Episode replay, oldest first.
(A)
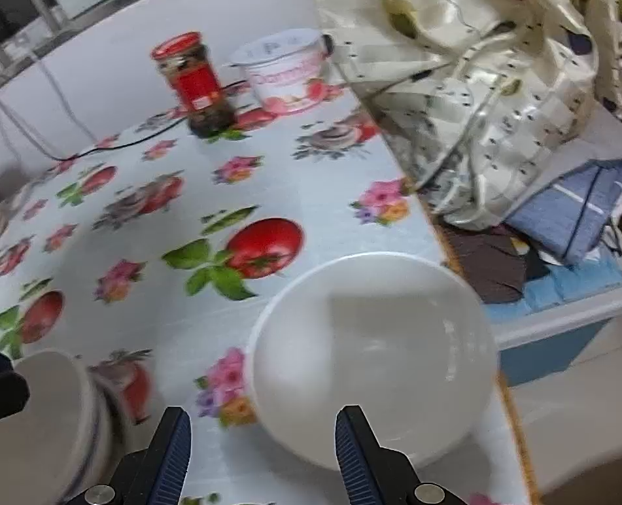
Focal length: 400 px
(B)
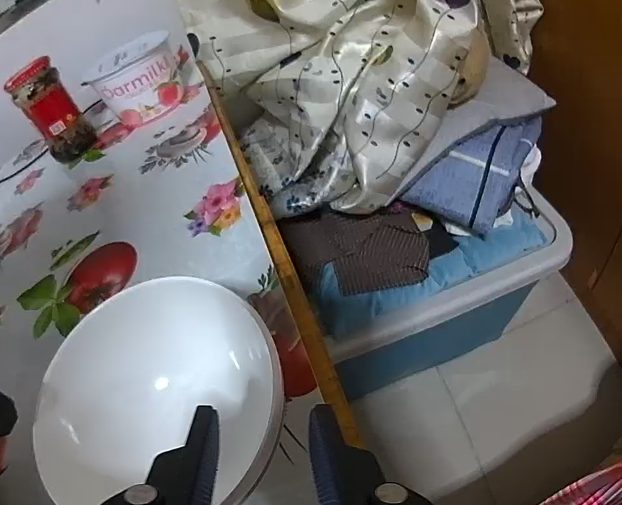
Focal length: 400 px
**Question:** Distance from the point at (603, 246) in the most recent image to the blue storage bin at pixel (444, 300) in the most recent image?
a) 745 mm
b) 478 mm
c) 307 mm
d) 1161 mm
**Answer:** b

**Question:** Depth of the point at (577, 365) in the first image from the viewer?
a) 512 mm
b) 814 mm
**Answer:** b

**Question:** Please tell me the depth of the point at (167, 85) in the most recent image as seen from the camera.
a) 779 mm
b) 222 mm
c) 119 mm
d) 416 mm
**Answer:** d

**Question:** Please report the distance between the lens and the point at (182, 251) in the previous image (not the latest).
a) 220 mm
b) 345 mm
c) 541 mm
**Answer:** b

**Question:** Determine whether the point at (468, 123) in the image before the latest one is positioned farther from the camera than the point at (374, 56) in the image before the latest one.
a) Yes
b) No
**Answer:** b

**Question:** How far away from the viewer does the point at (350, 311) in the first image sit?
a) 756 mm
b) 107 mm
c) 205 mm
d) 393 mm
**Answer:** c

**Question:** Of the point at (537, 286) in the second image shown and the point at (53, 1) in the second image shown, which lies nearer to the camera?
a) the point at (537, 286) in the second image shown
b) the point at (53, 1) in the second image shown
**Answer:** b

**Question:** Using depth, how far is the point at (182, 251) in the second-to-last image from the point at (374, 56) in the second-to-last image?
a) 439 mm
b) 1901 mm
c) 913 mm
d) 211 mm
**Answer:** a

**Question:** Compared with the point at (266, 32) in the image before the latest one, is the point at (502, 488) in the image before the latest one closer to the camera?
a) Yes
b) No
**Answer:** a

